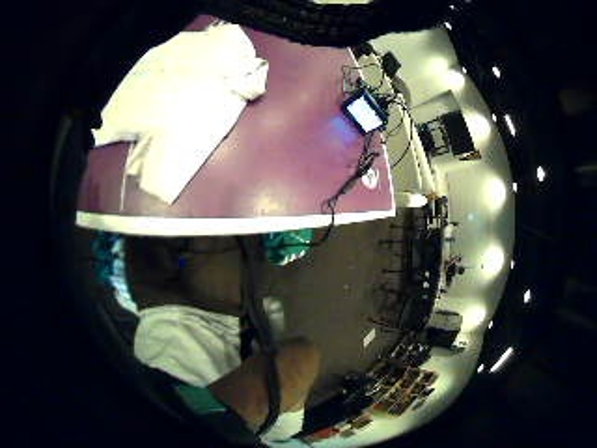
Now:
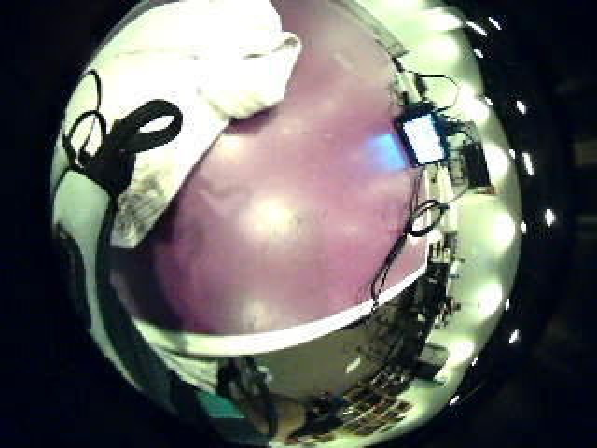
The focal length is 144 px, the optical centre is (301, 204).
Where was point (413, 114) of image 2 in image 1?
[354, 97]
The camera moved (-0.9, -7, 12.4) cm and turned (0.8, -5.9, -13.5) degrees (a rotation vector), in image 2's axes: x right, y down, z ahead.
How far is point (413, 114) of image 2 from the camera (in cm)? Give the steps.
In image 1: (354, 97)
Lens distortion: too large to triangulate
Estimated depth ≈ 30.7 cm
